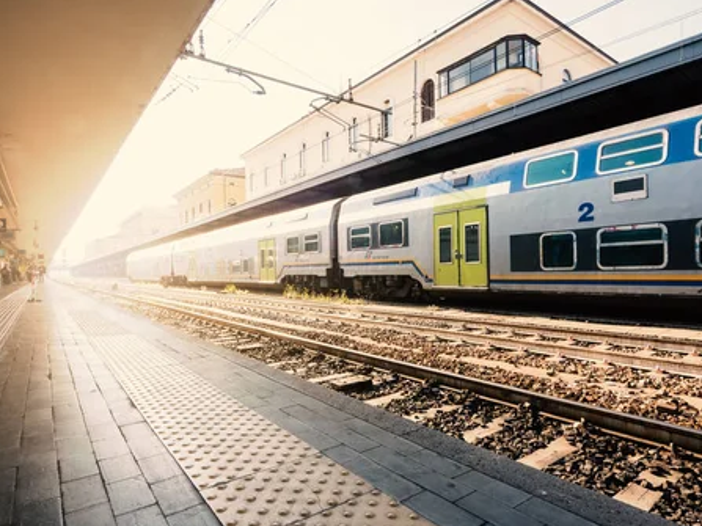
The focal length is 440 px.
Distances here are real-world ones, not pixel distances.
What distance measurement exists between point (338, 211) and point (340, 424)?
42.9 feet

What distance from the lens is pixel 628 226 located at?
8.19 metres

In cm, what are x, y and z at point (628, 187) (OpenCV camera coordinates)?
(528, -142, 820)

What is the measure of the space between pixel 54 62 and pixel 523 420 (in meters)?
9.51

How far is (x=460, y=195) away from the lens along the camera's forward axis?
37.6ft

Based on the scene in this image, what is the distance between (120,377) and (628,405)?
213 inches

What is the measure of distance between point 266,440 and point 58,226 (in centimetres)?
4085

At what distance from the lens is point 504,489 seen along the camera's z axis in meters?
2.40

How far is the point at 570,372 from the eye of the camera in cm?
522

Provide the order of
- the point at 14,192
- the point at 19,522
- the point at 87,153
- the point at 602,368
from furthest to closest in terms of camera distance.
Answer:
the point at 14,192
the point at 87,153
the point at 602,368
the point at 19,522

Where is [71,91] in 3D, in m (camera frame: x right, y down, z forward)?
(-5.78, -3.55, 9.61)

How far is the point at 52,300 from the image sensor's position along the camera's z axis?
19499 mm

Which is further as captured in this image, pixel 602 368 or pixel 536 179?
pixel 536 179

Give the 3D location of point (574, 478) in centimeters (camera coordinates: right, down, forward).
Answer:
(147, 141, 281)

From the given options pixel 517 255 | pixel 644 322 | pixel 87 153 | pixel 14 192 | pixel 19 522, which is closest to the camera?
pixel 19 522

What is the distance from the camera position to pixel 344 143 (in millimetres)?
37218

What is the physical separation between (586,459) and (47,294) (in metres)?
29.1

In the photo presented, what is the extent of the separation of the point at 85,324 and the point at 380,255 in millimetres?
8128

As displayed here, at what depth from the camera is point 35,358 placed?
6454 millimetres

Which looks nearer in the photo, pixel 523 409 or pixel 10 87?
pixel 523 409

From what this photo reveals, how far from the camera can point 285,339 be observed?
7.69m

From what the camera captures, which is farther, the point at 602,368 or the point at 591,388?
the point at 602,368

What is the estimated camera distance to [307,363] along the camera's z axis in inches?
247
